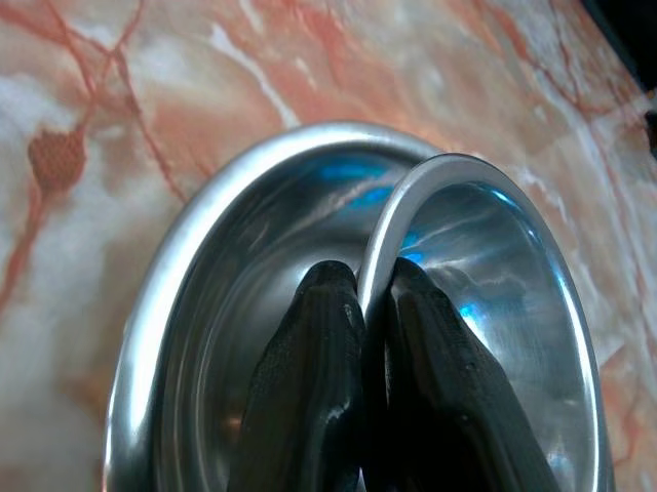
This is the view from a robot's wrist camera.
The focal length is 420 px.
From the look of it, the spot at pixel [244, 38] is 0.186 m from the camera.
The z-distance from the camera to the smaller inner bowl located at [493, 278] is 0.163 m.
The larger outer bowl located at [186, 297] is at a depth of 0.090 m.
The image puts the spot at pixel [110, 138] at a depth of 0.134 m.
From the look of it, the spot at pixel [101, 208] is 0.125 m from the camera.
